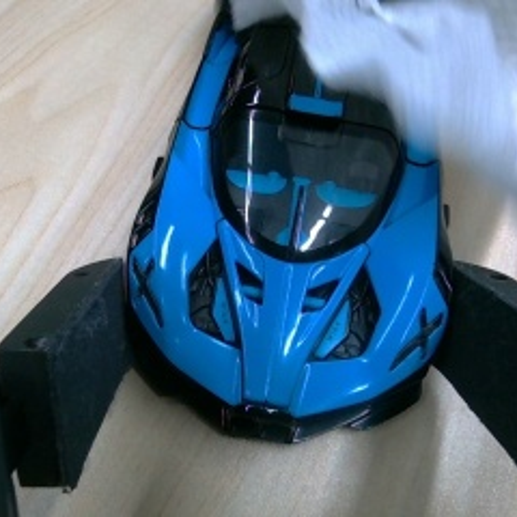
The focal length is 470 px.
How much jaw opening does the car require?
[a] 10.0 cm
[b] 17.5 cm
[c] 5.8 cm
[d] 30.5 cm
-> c
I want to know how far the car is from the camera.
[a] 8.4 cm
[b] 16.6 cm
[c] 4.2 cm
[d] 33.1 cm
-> a
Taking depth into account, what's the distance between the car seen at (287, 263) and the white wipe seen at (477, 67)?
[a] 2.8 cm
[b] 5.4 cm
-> b
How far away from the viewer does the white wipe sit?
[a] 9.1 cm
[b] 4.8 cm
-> a
